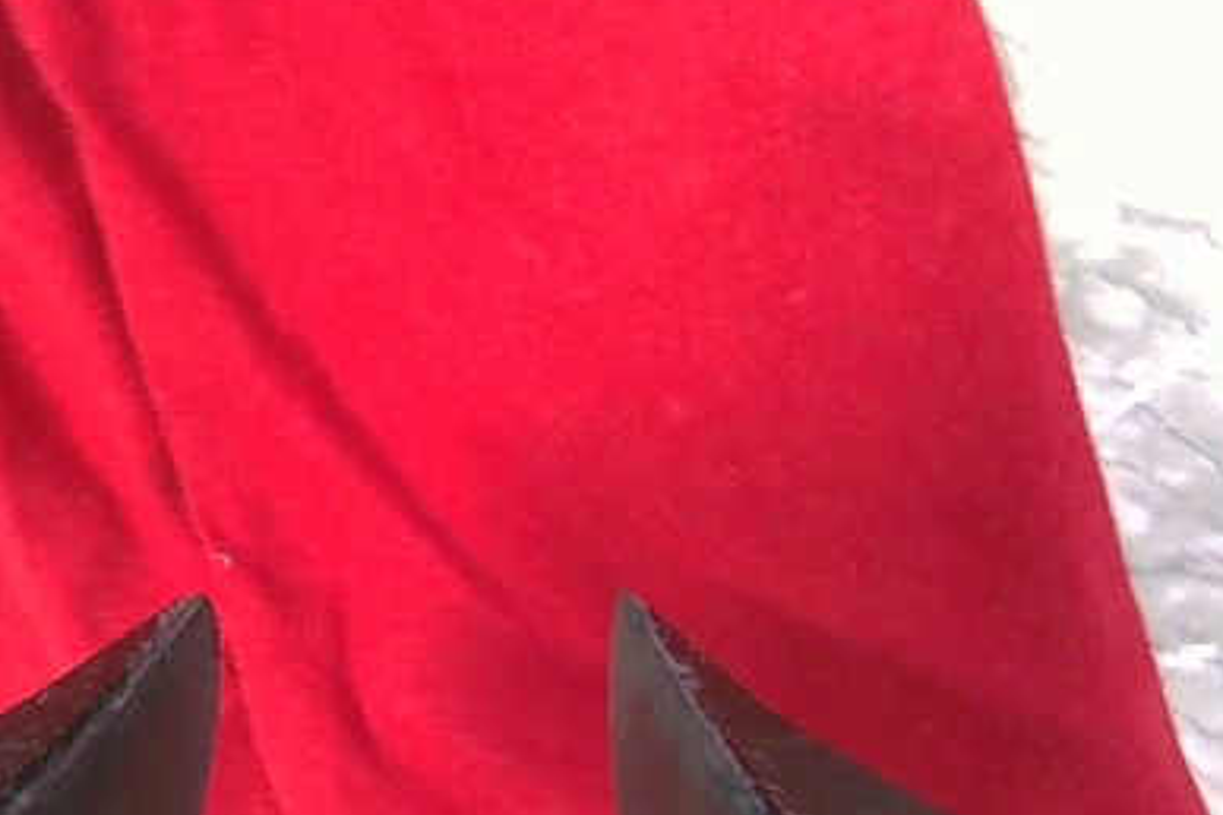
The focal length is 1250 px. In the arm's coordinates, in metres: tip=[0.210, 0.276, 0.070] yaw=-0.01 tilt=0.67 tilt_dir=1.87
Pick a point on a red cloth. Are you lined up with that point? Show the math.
Red cloth: pixel (402, 194)
Spot straight below the gripper: (496, 520)
Gap right in the picture ≈ -0.014 m
Gap up in the picture ≈ 0.050 m
Picture right, in the arm's axes = (cos(yaw), sin(yaw)) = (cos(-0.01), sin(-0.01)) = (1.000, -0.010)
Picture up, in the arm's axes = (-sin(yaw), cos(yaw)) = (0.010, 1.000)
Move = gap right · picture right + gap up · picture up = -0.014 · (1.000, -0.010) + 0.050 · (0.010, 1.000) = (-0.013, 0.050) m
Target = tip + move = (0.210, 0.276) + (-0.013, 0.050) = (0.197, 0.326) m
Length of the move = √((-0.013)² + 0.050²) = 0.052 m
Lined up (within 0.02 m)? 0.052 ≥ 0.02, so no
